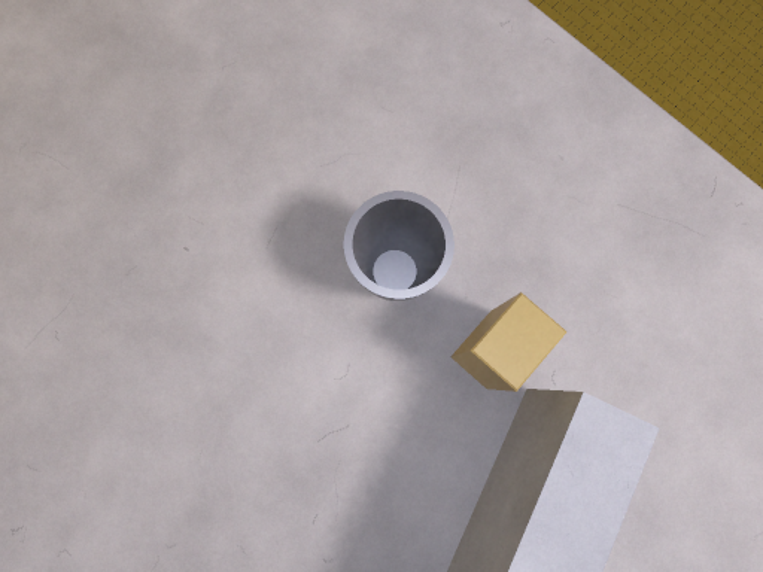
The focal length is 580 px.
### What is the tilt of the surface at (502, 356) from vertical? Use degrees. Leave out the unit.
90

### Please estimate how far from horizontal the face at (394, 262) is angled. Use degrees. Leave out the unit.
0

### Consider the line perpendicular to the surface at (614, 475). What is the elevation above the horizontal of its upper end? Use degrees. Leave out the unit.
90

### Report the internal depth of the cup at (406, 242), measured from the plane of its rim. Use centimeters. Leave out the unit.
6

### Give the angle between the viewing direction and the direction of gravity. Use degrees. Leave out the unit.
9

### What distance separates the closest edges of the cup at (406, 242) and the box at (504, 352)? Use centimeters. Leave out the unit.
3

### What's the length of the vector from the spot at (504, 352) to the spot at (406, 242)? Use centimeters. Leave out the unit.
9

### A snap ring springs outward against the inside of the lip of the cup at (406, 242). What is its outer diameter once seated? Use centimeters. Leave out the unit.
4

